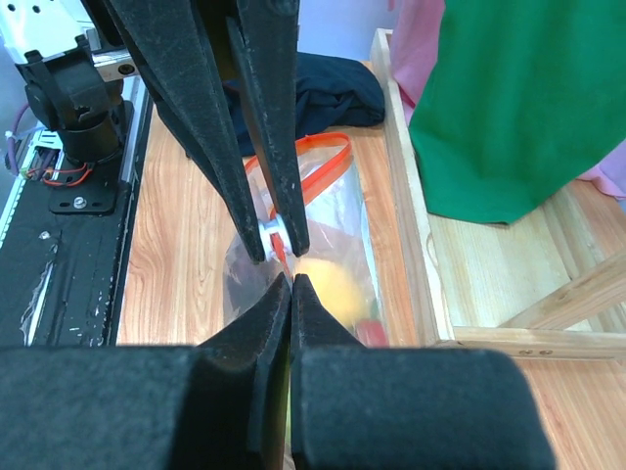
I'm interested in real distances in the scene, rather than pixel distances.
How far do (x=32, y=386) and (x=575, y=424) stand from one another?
1.655 ft

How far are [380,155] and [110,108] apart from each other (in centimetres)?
36.4

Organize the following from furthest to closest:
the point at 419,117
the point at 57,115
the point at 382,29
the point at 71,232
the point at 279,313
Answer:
1. the point at 382,29
2. the point at 419,117
3. the point at 71,232
4. the point at 57,115
5. the point at 279,313

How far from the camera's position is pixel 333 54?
73.8cm

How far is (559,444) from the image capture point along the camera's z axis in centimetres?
37.9

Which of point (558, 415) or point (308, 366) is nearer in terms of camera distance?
point (308, 366)

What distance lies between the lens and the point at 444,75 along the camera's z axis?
435 mm

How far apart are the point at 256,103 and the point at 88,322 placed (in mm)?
364

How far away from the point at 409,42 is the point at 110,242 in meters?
0.473

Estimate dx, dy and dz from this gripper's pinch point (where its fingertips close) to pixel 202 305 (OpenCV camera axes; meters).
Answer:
(-0.108, 0.058, 0.258)

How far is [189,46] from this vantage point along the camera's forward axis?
98 mm

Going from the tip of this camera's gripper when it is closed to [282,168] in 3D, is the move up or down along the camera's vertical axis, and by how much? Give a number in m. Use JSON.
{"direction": "up", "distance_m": 0.040}

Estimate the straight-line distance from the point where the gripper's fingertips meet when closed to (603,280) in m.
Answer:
0.286

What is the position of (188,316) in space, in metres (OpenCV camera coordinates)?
(-0.127, 0.088, 0.397)

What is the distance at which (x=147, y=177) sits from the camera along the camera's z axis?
0.489 meters

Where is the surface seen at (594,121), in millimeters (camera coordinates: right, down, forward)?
(326, -127, 432)

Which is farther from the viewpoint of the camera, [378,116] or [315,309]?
[378,116]

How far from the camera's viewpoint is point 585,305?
1.091 ft

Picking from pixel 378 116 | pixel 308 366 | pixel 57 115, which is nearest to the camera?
pixel 308 366

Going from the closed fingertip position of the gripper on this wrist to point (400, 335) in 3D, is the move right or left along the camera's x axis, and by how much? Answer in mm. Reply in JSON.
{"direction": "right", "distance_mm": 106}

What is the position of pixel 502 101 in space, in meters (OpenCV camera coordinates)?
(0.223, -0.152, 0.438)

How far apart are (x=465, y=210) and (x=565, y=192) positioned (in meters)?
0.138

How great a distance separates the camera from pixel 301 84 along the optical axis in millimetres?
528

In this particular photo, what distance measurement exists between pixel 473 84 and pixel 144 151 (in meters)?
0.426

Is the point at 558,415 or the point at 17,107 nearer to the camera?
the point at 558,415

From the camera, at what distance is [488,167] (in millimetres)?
521

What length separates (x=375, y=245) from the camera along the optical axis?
1.574ft
